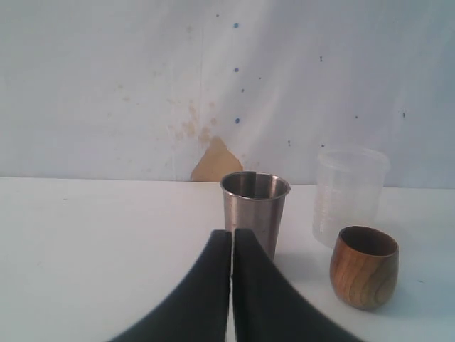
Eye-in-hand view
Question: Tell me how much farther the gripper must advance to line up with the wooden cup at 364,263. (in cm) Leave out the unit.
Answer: 21.6

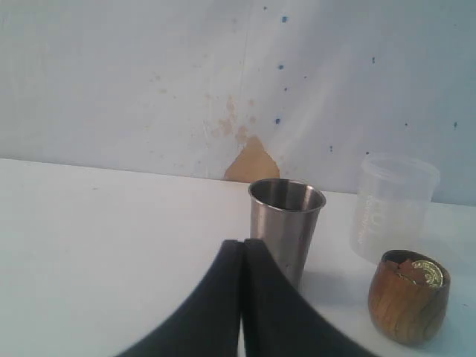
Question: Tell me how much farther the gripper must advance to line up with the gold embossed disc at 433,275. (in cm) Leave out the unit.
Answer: 21.4

